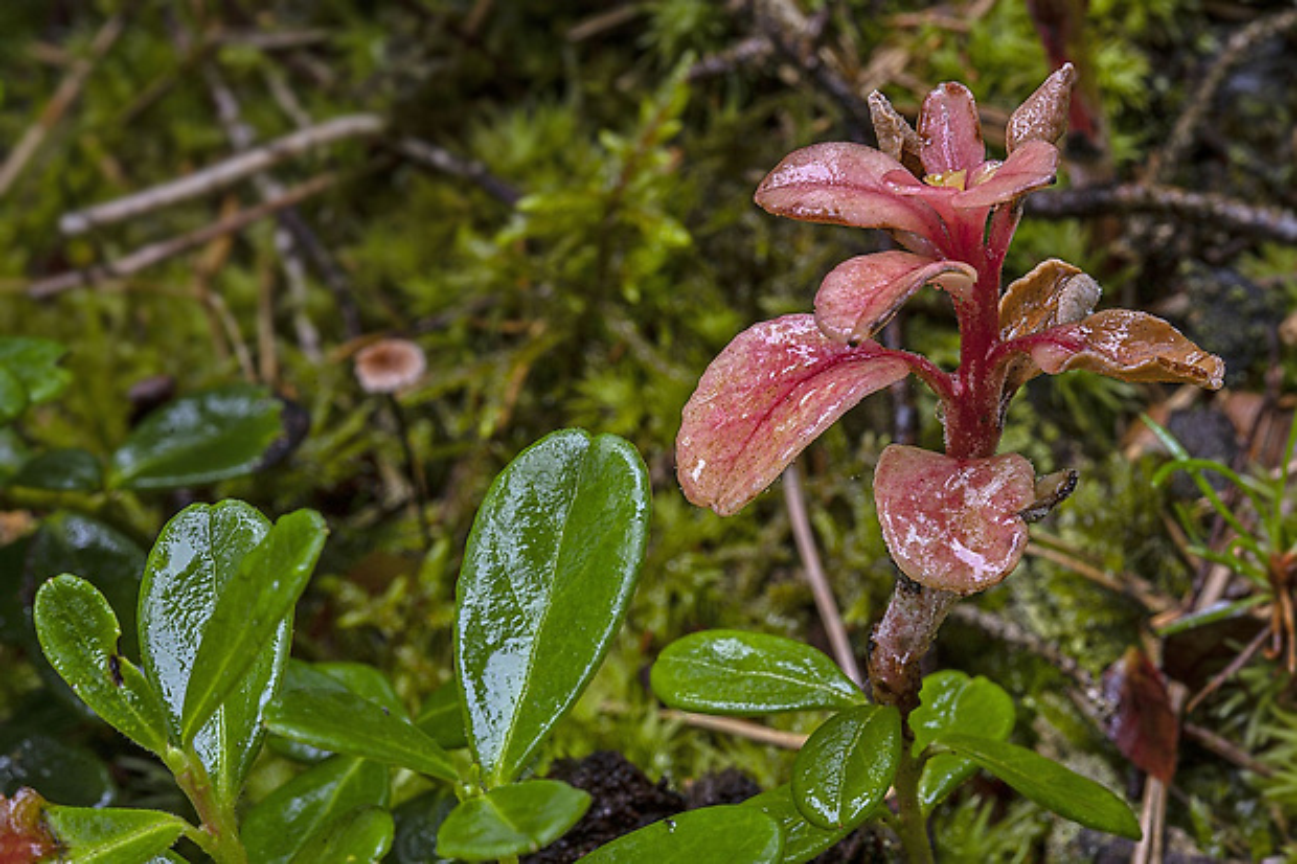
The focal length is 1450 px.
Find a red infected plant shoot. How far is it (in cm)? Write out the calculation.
Pixel: (996, 354)
Opposite edges: (877, 693), (971, 97)
Size in pixels = sqrt((971 - 877)^2 + (693 - 97)^2) = 603 px
Real size ≈ 3.9 cm
Distance from the camera = focal length * real size / size in pixels = 1450 * 3.9 / 603 = 9.4 cm
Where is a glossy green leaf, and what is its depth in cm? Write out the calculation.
Pixel: (547, 588)
Opposite edges: (488, 785), (593, 438)
Size in pixels = sqrt((593 - 488)^2 + (785 - 438)^2) = 363 px
Real size ≈ 2.4 cm
Distance from the camera = focal length * real size / size in pixels = 1450 * 2.4 / 363 = 9.6 cm
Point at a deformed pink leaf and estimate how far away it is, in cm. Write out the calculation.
Pixel: (770, 406)
Opposite edges: (680, 480), (875, 344)
Size in pixels = sqrt((875 - 680)^2 + (480 - 344)^2) = 238 px
Real size ≈ 1.6 cm
Distance from the camera = focal length * real size / size in pixels = 1450 * 1.6 / 238 = 9.7 cm
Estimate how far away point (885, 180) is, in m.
0.09
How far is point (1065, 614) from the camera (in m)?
0.15
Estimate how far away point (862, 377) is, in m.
0.10
